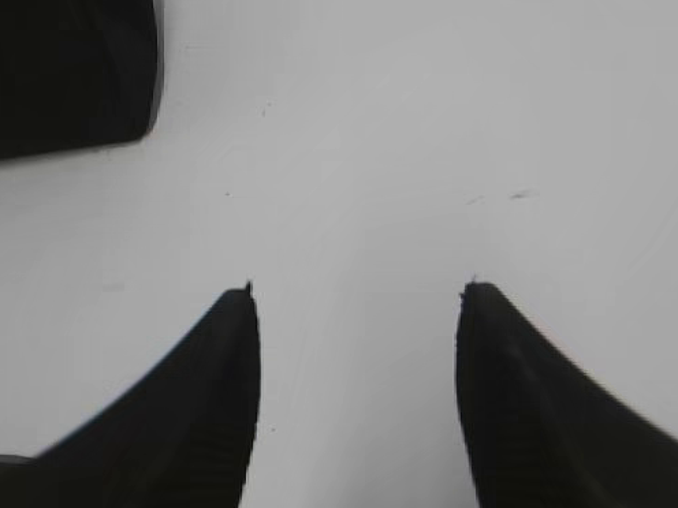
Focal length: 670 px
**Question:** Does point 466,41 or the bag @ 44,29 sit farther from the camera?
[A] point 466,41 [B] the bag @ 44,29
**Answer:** A

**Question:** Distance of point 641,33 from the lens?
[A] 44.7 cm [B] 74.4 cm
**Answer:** A

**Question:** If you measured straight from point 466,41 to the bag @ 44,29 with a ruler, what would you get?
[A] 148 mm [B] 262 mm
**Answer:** B

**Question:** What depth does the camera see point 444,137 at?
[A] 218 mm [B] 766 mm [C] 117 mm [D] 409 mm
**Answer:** D

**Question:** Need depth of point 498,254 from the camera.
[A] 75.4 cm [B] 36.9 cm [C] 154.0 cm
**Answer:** B

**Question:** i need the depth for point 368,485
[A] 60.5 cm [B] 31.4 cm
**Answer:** B

